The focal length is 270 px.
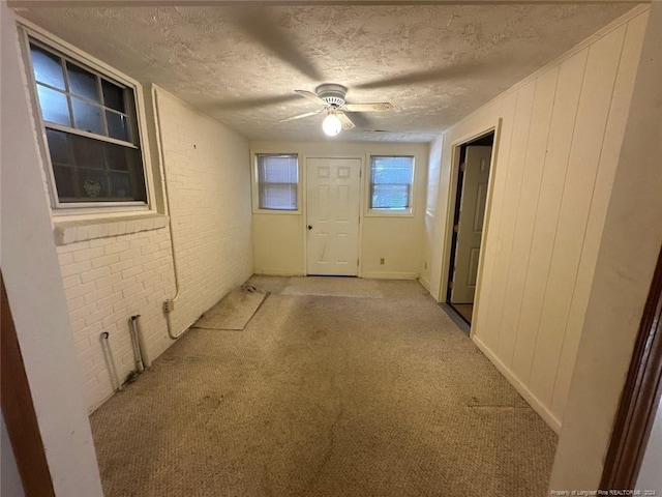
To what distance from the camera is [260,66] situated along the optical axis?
5.74ft

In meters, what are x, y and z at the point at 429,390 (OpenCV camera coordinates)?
(0.70, 1.01, 1.91)

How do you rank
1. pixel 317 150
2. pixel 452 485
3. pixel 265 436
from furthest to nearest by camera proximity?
pixel 317 150
pixel 265 436
pixel 452 485

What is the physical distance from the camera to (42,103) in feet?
4.89

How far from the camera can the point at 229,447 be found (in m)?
1.46

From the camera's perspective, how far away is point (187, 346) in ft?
7.93

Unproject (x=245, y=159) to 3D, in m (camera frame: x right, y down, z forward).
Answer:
(-1.30, -1.34, 4.09)

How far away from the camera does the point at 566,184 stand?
5.07ft

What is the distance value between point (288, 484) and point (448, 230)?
2.96 meters

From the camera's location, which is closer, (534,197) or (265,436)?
(265,436)

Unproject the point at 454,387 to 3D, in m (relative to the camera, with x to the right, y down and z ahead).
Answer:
(0.89, 1.00, 1.94)

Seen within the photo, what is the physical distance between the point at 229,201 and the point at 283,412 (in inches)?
106

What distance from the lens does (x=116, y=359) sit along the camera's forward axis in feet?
6.09

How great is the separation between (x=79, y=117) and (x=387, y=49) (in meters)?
1.93

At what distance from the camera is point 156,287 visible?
223 cm

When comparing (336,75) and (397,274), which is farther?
(397,274)

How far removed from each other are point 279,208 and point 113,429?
11.1 feet

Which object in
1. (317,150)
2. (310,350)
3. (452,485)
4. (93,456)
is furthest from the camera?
(317,150)

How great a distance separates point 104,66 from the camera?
177cm

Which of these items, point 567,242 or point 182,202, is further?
point 182,202

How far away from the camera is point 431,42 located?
1447 millimetres

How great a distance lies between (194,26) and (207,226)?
2.01 m

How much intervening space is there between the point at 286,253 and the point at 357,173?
175 centimetres
